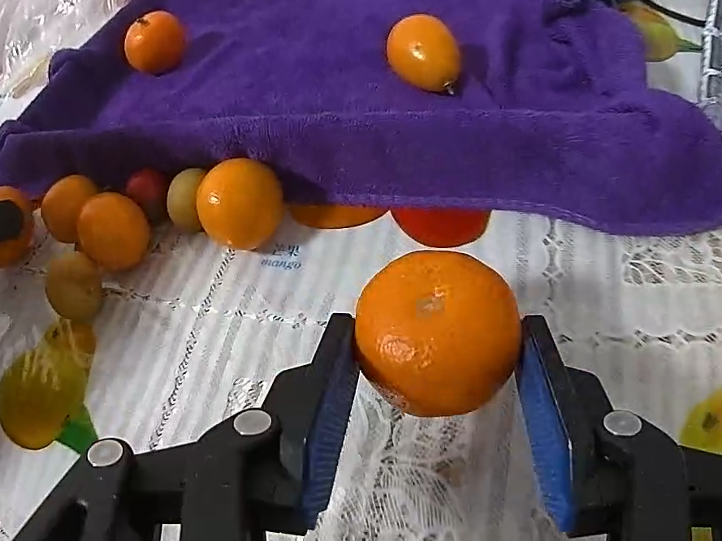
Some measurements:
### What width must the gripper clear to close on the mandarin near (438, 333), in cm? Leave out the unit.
3.5

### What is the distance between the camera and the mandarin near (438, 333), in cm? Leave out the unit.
9.8

